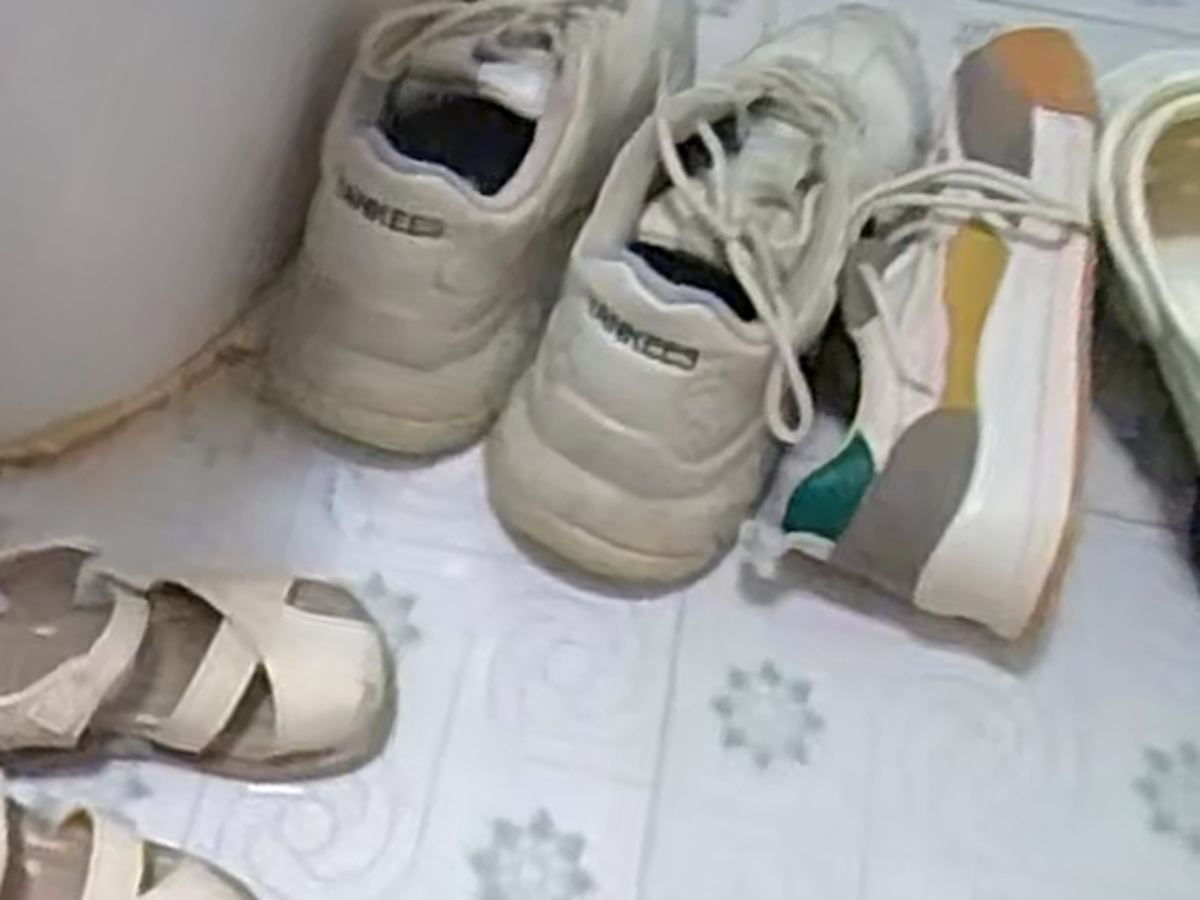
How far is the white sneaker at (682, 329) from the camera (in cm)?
65.8
